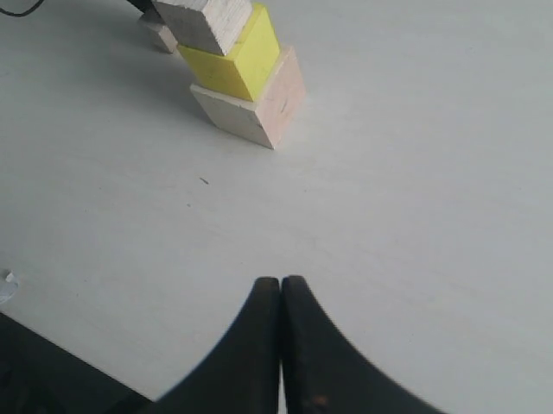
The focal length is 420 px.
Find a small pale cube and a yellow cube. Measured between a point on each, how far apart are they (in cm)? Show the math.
Small pale cube: pixel (162, 38), depth: about 53.2 cm
Yellow cube: pixel (238, 73), depth: about 36.2 cm
Offset in the image plane: about 14.2 cm
Depth offset = 53.2 - 36.2 = 17.0 cm
Straight-line distance = sqrt(offset in the image plane^2 + depth offset^2) = sqrt(14.2^2 + 17.0^2) = 22.2 cm
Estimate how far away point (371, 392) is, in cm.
6.5
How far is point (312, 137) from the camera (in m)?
0.462
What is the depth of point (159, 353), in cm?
41.3
